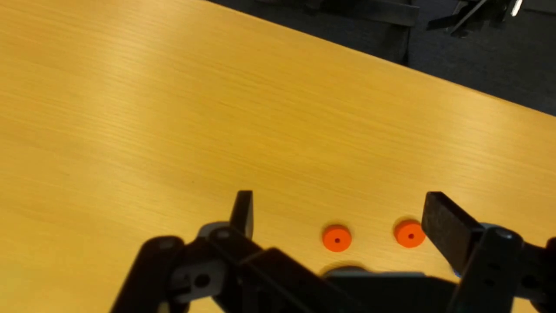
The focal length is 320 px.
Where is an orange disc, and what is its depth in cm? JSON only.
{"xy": [336, 236], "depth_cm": 41.4}
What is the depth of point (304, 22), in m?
1.26
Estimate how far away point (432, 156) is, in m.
0.38
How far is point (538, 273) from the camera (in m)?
0.11
